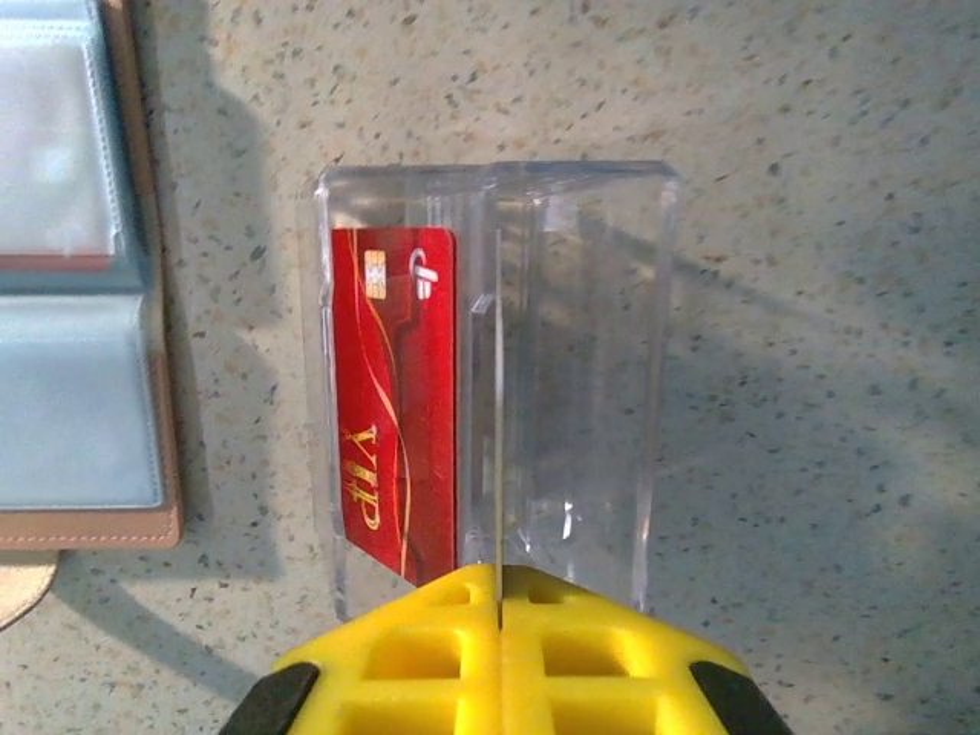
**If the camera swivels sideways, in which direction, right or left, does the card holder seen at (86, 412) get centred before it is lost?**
left

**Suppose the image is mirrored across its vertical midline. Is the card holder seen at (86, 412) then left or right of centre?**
right

